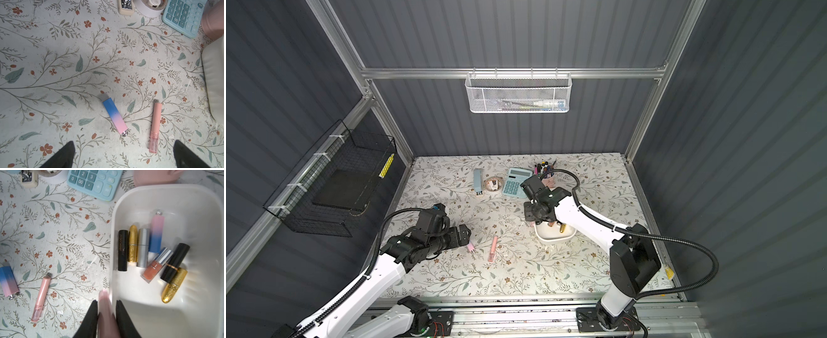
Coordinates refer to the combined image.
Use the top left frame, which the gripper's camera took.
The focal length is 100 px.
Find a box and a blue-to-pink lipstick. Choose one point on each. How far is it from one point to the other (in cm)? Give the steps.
Box: pixel (218, 86), depth: about 24.7 cm
Blue-to-pink lipstick: pixel (115, 117), depth: about 19.5 cm
Gap in the image plane: about 25.8 cm
Depth gap = 24.7 - 19.5 = 5.2 cm
Distance = sqrt(gap in the image plane^2 + depth gap^2) = sqrt(25.8^2 + 5.2^2) = 26.3 cm
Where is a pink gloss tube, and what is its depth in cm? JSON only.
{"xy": [155, 127], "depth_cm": 22.8}
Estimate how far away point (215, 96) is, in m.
0.257
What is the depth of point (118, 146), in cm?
21.0
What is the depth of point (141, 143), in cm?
22.4
